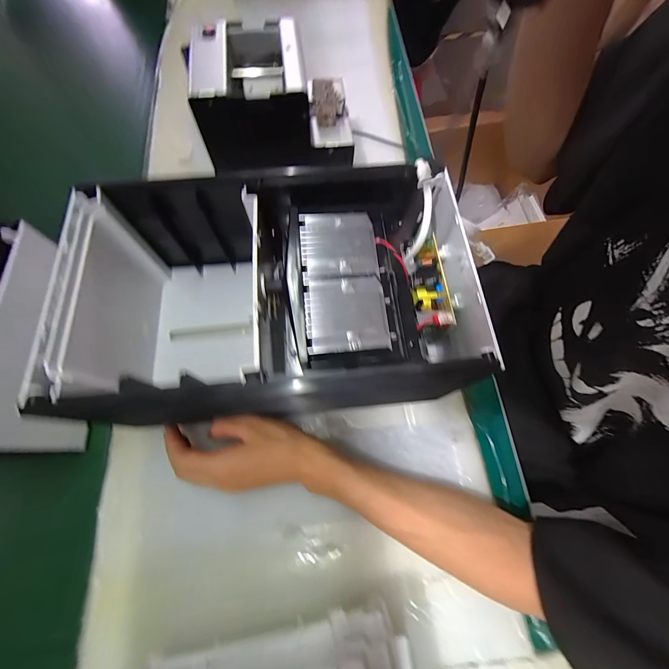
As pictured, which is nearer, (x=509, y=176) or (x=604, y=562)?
(x=604, y=562)

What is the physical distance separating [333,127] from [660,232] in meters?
0.346

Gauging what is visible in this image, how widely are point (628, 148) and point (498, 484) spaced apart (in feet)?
1.035

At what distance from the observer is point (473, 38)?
5.943ft

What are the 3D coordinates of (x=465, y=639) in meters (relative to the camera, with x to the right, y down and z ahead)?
(0.116, 0.271, 0.274)

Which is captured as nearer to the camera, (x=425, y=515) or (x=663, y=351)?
(x=663, y=351)

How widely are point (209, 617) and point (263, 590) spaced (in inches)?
1.88

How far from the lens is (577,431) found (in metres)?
0.296

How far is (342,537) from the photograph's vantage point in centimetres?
30.2

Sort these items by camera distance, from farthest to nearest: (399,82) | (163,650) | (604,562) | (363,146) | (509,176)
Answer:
(509,176) > (399,82) > (363,146) > (163,650) > (604,562)

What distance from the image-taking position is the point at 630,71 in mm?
220

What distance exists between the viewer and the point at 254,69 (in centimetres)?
34.9

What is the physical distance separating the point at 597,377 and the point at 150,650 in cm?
42.4

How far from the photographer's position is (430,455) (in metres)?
0.330

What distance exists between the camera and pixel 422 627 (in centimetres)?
27.5

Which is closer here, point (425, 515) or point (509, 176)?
point (425, 515)

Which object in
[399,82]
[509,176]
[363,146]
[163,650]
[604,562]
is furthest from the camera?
[509,176]

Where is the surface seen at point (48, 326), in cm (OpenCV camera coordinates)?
(-21.9, -0.6, 23.6)

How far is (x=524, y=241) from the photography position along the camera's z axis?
78.3cm

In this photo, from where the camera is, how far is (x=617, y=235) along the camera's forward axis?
23.7 centimetres

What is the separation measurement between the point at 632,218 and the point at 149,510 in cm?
49.2

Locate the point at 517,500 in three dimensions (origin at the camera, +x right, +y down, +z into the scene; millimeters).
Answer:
(192, 175, 325)

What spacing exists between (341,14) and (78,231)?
67.6 cm
